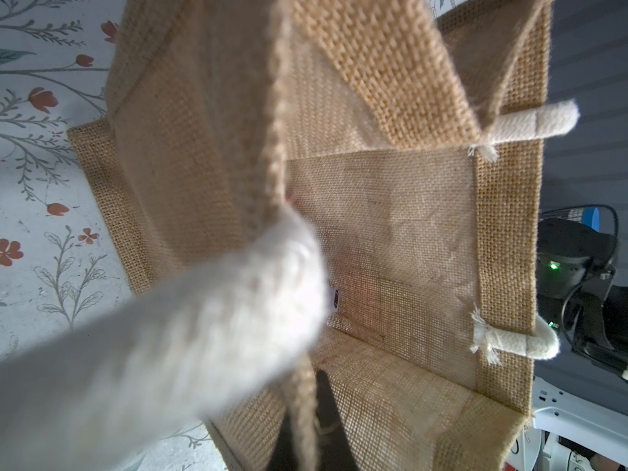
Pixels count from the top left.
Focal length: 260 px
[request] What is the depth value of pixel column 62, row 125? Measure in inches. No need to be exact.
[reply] Estimated at 8 inches.
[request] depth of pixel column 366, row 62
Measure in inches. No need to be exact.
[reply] The depth is 3 inches.
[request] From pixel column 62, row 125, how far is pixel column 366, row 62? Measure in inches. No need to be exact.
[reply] About 10 inches apart.
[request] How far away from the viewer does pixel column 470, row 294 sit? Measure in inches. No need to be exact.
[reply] Roughly 7 inches from the viewpoint.
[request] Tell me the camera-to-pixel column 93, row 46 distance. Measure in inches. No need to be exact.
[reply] Depth: 8 inches.
